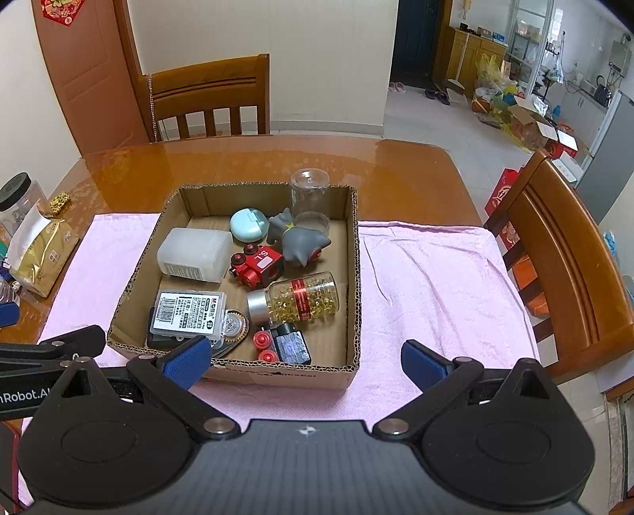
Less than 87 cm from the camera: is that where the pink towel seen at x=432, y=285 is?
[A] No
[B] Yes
B
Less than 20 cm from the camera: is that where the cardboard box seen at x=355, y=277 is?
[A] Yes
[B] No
B
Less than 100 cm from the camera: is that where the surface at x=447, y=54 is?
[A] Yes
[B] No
B
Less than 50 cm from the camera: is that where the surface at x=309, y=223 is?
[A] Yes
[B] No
A
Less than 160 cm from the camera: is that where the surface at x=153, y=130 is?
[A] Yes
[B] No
A
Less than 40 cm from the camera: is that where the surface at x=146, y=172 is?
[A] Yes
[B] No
B
